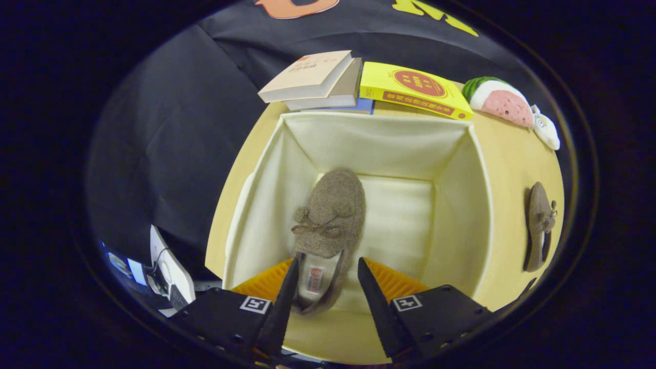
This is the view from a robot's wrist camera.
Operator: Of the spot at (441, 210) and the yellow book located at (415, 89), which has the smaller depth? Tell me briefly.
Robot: Should be the spot at (441, 210).
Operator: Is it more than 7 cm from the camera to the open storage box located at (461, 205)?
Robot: yep
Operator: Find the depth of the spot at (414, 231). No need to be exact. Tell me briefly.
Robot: 21 cm.
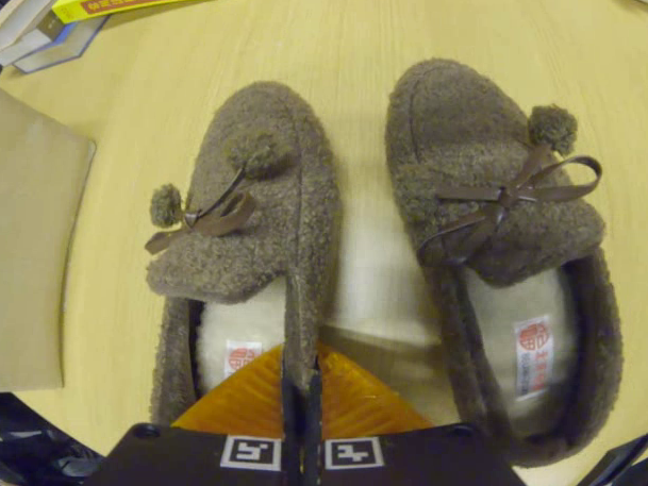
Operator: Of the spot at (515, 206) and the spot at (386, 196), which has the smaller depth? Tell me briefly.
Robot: Should be the spot at (515, 206).
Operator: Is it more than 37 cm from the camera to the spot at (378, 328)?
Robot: nope
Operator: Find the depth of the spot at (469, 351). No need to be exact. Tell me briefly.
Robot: 13 cm.
